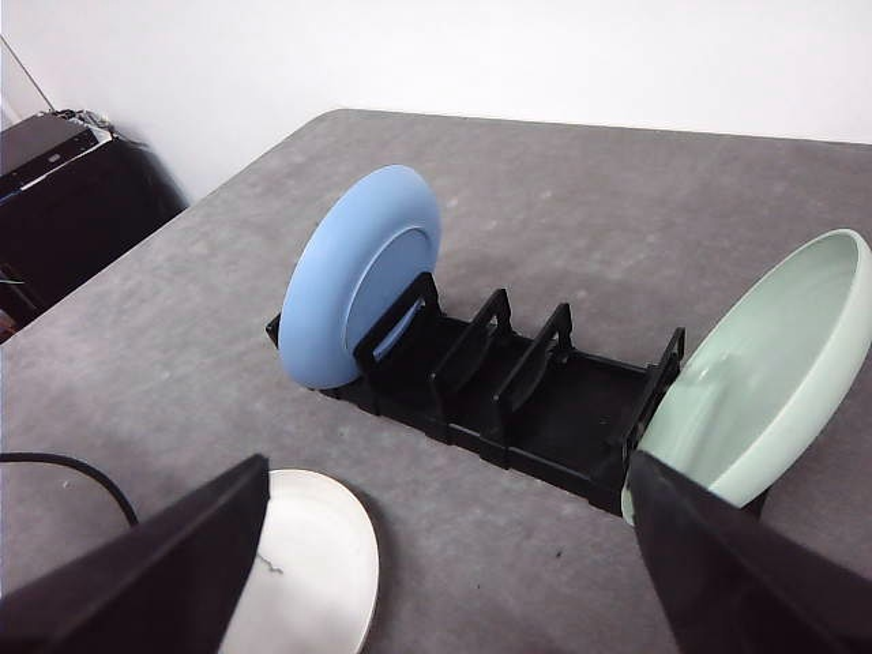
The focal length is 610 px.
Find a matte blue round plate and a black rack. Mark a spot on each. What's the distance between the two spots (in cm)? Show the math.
Matte blue round plate: at (374, 241), depth ≈ 44.4 cm
Black rack: at (547, 409), depth ≈ 48.2 cm
Gap in the image plane ≈ 18.2 cm
Depth gap = 48.2 - 44.4 = 3.8 cm
Total distance = sqrt(gap in the image plane^2 + depth gap^2) = sqrt(18.2^2 + 3.8^2) = 18.6 cm
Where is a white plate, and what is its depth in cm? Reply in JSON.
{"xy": [307, 602], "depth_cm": 42.4}
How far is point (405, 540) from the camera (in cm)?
44.3
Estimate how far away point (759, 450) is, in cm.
26.4
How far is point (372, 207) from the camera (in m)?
0.44
